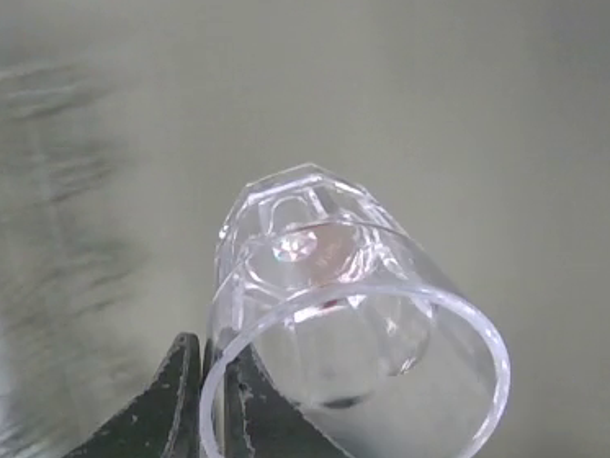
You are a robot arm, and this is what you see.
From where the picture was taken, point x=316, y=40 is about 33.9 centimeters away.
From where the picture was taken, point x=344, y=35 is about 32.8 centimeters away.
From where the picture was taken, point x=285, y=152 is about 37.4 centimeters away.
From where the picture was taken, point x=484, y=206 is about 30.7 centimeters away.
